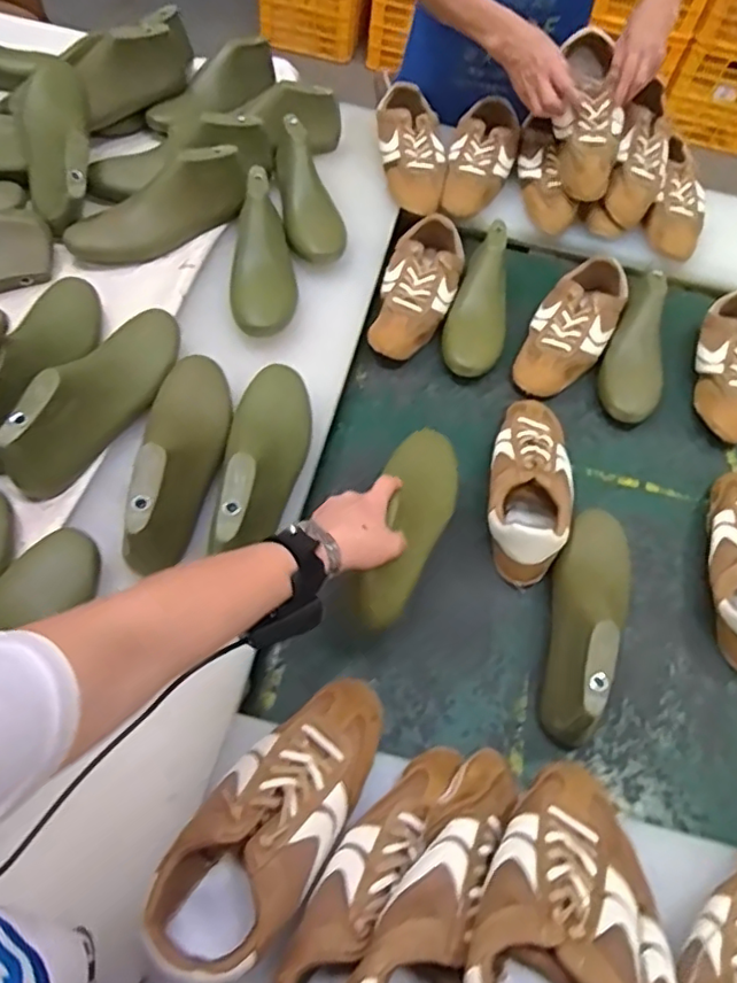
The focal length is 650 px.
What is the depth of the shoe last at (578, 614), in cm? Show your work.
Opposite edges: (598, 508), (571, 748)
Physical size ≈ 26.1 cm
Apparent size = sqrt((598 - 571)^2 + (748 - 508)^2) = 242 px
Depth = focal length * physical size / apparent size = 650 * 26.1 / 242 = 70.1 cm
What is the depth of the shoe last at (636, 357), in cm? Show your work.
Opposite edges: (635, 277), (630, 425)
Physical size ≈ 21.7 cm
Apparent size = sqrt((635 - 630)^2 + (425 - 277)^2) = 148 px
Depth = focal length * physical size / apparent size = 650 * 21.7 / 148 = 95.3 cm
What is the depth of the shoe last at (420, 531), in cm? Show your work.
Opposite edges: (432, 429), (384, 628)
Physical size ≈ 21.5 cm
Apparent size = sqrt((432 - 384)^2 + (628 - 429)^2) = 205 px
Depth = focal length * physical size / apparent size = 650 * 21.5 / 205 = 68.2 cm
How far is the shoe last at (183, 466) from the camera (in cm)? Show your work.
Opposite edges: (206, 356), (143, 576)
Physical size ≈ 23.8 cm
Apparent size = sqrt((206 - 143)^2 + (576 - 356)^2) = 229 px
Depth = focal length * physical size / apparent size = 650 * 23.8 / 229 = 67.6 cm
